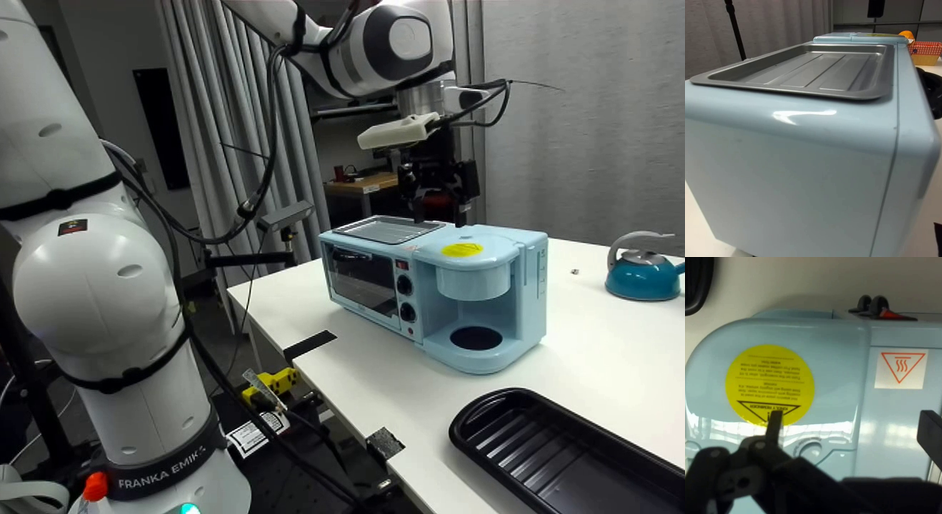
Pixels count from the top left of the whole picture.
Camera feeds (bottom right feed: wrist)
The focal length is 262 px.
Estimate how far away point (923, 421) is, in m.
0.153
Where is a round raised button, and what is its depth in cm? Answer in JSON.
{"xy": [811, 450], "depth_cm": 21.5}
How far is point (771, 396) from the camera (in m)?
0.201
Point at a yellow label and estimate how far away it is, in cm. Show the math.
Location: (769, 382)
Endpoints: (724, 387), (814, 383)
Size in the image = √((814 − 724)² + (387 − 383)²) = 90 px
Physical size ≈ 6.9 cm
Distance = focal length × physical size ÷ size in the image = 262 × 6.9 ÷ 90 = 20.1 cm
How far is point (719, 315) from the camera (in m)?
0.387
